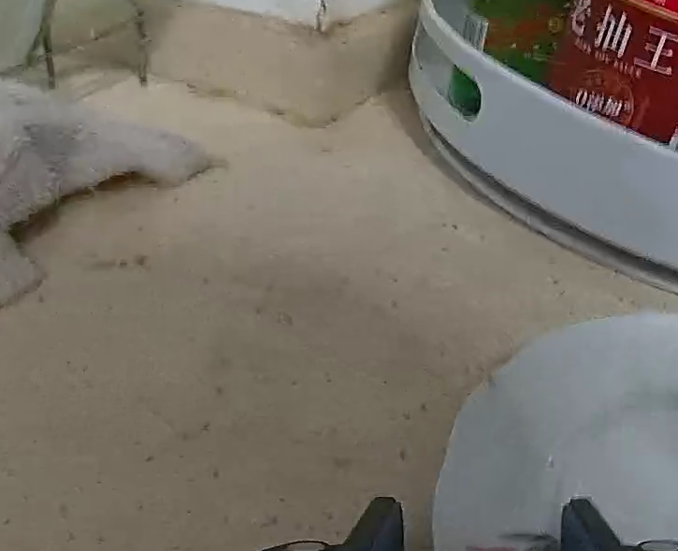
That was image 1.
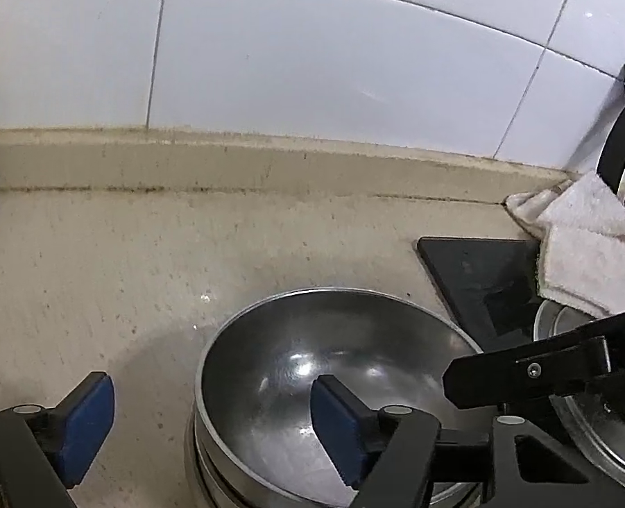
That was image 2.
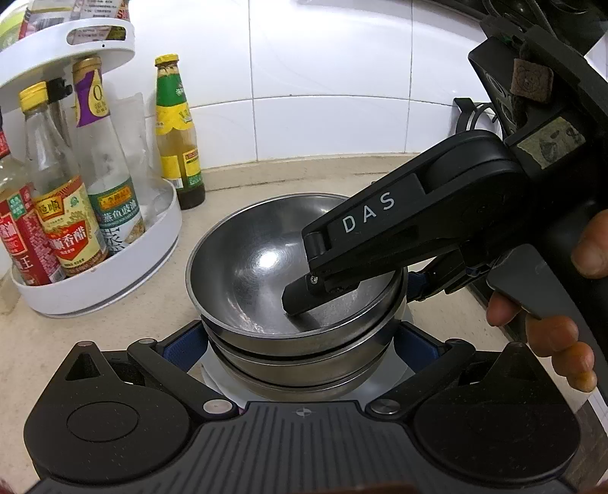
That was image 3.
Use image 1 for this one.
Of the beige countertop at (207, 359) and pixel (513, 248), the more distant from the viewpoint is pixel (513, 248).
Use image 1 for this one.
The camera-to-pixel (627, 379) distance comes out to 18 cm.
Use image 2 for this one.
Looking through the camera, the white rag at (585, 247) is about 45 cm away.
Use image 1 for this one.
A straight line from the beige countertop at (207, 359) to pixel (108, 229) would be 8 cm long.
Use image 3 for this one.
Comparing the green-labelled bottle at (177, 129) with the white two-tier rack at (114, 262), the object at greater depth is the green-labelled bottle.
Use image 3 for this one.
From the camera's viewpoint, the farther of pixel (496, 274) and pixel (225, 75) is pixel (225, 75).
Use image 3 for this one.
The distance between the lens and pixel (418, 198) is 8 cm.
